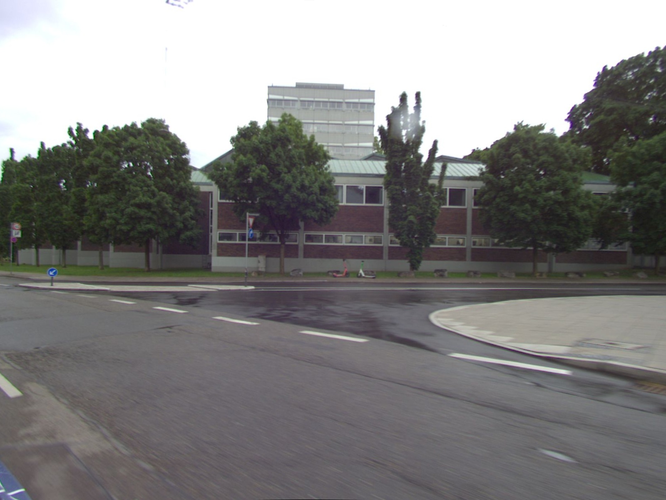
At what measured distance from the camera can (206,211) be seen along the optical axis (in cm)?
4040

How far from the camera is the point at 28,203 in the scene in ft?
174

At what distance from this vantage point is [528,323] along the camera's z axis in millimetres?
11059

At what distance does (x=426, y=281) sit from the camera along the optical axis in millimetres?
29266

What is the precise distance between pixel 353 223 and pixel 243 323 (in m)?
24.3

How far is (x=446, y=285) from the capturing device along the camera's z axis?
88.1ft

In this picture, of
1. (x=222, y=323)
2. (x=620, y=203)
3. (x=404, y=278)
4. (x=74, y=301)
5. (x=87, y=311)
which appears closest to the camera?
(x=222, y=323)

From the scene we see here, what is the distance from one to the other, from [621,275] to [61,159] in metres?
54.7

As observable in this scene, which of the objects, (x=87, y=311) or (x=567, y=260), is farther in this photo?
(x=567, y=260)

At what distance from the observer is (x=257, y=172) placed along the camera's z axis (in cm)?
2654

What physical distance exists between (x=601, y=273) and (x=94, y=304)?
37.4 m

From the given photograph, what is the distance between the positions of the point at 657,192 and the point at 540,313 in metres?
22.1

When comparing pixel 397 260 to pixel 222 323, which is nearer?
pixel 222 323

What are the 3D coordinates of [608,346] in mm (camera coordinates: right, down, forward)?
(4859, 1660, 7598)

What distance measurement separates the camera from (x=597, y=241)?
121 ft

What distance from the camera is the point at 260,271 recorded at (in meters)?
33.7

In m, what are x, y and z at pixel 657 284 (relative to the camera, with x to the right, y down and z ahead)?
(20.74, 2.16, 27.77)

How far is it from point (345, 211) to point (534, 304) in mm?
20207

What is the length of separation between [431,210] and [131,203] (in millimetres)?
21595

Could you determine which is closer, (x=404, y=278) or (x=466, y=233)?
(x=404, y=278)

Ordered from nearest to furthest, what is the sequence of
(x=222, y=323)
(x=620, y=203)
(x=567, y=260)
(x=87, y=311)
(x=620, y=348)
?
(x=620, y=348) → (x=222, y=323) → (x=87, y=311) → (x=620, y=203) → (x=567, y=260)

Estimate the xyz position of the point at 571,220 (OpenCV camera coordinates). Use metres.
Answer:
(15.86, -1.93, 28.49)

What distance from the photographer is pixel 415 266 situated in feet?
98.9
